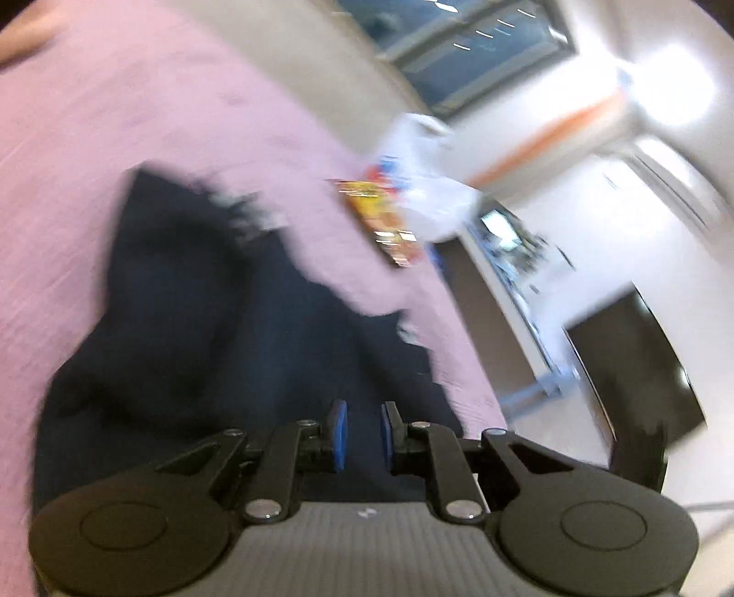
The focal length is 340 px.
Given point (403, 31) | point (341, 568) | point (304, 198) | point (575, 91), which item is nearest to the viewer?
point (341, 568)

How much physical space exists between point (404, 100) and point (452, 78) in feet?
1.227

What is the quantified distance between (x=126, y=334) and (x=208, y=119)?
0.439 m

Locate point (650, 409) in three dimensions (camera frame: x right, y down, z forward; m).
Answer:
(1.558, 0.459, 1.324)

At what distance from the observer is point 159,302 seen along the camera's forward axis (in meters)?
0.187

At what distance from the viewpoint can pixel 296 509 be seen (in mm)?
60

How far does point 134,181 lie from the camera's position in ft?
0.692

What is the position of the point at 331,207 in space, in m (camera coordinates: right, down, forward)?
(-0.064, -0.232, 0.646)

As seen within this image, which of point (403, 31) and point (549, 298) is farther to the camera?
point (549, 298)

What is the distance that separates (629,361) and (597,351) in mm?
214

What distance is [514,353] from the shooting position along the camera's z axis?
6.430 feet

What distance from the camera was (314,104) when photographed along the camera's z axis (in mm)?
1526

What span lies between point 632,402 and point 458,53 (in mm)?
2224

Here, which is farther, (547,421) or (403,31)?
(547,421)

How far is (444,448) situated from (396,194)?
0.975m

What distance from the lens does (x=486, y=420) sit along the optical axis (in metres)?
0.732

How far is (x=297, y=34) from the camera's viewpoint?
1.191 m

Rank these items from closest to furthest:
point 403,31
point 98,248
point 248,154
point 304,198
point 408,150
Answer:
point 98,248 < point 248,154 < point 304,198 < point 408,150 < point 403,31

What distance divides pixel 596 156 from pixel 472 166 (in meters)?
1.056

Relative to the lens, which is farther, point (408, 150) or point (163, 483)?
point (408, 150)

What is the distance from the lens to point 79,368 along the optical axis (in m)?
0.139

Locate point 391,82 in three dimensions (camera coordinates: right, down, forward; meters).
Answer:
(0.150, -1.316, 1.516)

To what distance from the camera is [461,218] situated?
106.4cm
